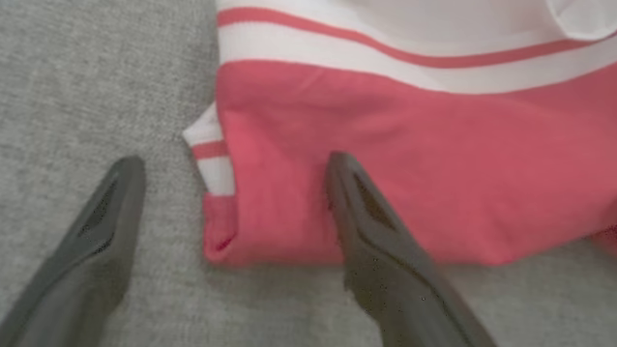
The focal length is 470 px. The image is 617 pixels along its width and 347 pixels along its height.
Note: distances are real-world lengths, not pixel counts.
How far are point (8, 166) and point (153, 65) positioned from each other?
3.9 cm

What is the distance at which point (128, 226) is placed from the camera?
8.2 cm

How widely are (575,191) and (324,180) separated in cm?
6.7

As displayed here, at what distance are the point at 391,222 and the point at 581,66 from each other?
9.0 centimetres

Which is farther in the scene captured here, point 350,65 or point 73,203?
point 350,65

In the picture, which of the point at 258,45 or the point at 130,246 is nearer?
the point at 130,246

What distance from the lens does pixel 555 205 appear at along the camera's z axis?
0.13 metres

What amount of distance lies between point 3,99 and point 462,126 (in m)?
0.11

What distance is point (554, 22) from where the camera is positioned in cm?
13.0

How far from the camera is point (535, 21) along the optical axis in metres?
0.13

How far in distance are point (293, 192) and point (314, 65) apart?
30 mm

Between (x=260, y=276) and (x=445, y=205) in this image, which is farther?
(x=445, y=205)

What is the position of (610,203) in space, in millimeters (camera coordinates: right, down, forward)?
(76, 7, 133)

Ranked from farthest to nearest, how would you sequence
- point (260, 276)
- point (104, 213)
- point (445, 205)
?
point (445, 205)
point (260, 276)
point (104, 213)

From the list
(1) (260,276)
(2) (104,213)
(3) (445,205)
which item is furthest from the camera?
(3) (445,205)

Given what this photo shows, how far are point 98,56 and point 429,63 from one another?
0.283 feet

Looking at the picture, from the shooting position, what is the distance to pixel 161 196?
96 mm

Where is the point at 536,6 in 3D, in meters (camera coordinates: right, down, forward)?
(0.059, -0.044, 0.128)

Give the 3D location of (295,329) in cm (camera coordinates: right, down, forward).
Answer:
(-0.3, 3.2, 10.2)

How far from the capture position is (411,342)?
0.236ft

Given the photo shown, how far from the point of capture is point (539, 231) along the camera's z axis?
0.13 metres

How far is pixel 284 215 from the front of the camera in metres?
0.10

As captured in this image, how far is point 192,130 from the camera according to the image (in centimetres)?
10.3
